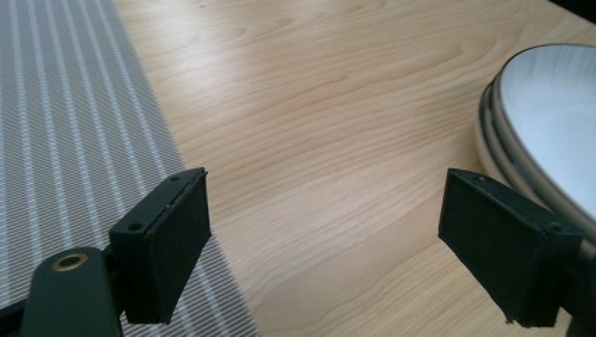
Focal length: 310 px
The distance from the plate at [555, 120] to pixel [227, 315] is twenty-four centimetres.
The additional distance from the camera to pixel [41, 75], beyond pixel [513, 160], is six centimetres.
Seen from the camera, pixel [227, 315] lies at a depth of fourteen centimetres.
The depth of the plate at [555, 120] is twenty-one centimetres.
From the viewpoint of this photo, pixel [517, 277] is seven centimetres away.
